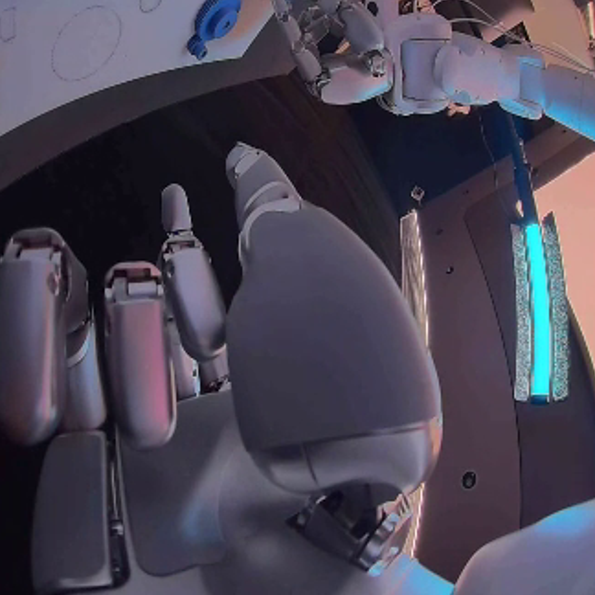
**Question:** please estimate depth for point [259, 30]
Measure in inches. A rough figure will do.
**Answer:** 12 inches

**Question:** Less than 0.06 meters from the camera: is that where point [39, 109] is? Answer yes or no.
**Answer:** No

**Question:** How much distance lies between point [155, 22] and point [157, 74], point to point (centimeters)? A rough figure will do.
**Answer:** 9 centimeters

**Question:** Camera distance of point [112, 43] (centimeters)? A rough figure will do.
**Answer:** 12 centimeters

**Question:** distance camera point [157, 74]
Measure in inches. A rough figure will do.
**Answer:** 8 inches

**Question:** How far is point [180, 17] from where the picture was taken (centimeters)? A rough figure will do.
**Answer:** 16 centimeters

